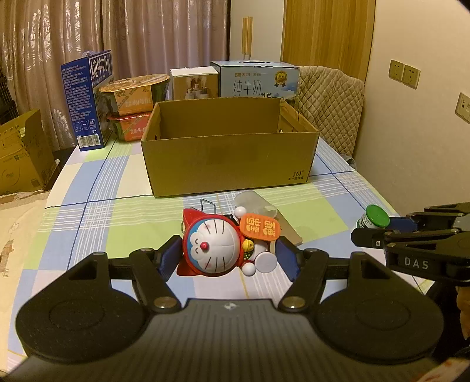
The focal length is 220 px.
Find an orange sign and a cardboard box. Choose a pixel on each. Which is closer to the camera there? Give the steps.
Orange sign: at (260, 227), depth ≈ 14.8 cm
Cardboard box: at (211, 145), depth ≈ 36.8 cm
Depths: 14.8 < 36.8
Closer to the camera: orange sign
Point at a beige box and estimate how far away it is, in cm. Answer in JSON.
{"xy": [188, 81], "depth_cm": 55.4}
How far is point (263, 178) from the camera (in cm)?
44.0
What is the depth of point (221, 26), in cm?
121.9
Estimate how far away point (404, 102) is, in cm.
66.6
